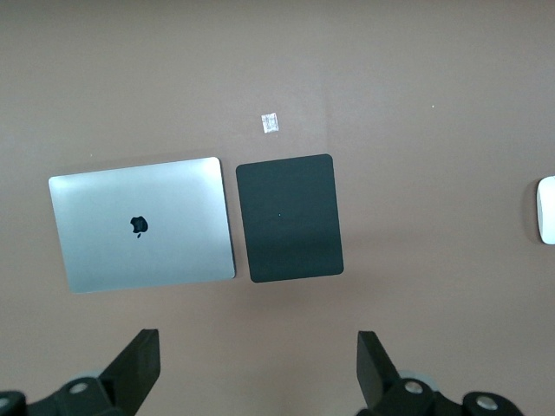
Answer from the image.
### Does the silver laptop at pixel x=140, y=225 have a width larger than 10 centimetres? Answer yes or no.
yes

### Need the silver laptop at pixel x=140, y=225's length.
30.6 centimetres

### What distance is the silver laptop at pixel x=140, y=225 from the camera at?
57.9 centimetres

